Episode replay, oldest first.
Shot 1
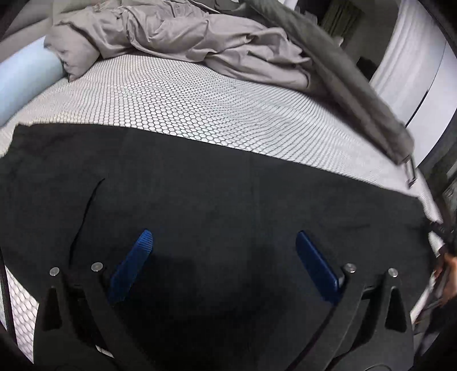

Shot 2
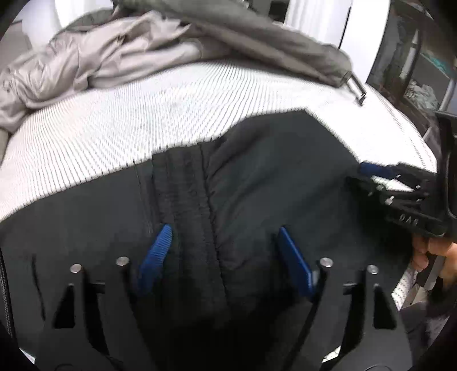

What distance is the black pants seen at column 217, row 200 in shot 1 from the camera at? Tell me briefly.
18.6 centimeters from the camera.
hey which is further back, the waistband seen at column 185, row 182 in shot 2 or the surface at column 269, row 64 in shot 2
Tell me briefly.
That's the surface at column 269, row 64 in shot 2.
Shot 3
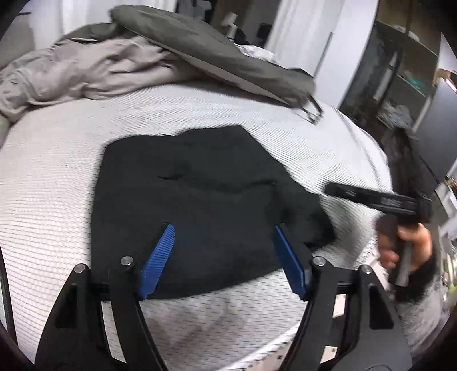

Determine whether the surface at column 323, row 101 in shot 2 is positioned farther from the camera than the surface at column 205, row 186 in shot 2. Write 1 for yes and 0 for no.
1
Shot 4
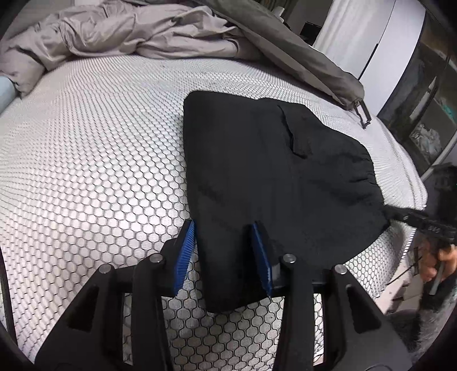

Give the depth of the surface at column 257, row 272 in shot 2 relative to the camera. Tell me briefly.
Roughly 12.2 centimeters.
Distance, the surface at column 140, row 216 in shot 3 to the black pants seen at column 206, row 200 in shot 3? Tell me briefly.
approx 9.8 centimeters
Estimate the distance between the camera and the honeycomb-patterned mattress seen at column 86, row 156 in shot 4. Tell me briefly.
It's about 19.1 centimeters away.
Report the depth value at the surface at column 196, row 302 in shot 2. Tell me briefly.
Looks like 10.4 centimeters.
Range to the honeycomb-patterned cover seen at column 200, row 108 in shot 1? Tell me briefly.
The depth is 31.1 centimeters.
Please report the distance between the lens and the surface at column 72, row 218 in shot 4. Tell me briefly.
About 14.3 centimeters from the camera.
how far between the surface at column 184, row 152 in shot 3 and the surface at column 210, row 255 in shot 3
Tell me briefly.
Around 19.4 centimeters, point to point.
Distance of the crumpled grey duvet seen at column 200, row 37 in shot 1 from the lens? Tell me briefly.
Approximately 39.6 centimeters.
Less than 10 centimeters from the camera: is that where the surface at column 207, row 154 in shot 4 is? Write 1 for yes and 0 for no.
0
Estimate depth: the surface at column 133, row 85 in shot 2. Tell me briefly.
Looks like 38.0 centimeters.
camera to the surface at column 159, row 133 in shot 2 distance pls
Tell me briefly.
27.4 centimeters or so.
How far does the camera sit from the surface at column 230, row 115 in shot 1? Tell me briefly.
32.2 centimeters from the camera.
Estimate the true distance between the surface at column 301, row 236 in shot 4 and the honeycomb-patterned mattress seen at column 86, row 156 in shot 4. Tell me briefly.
About 28.9 centimeters, straight-line.
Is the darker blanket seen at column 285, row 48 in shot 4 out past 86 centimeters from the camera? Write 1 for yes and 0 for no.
0
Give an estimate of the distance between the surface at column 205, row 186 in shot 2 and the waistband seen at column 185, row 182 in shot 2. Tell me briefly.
They're about 1.8 centimeters apart.
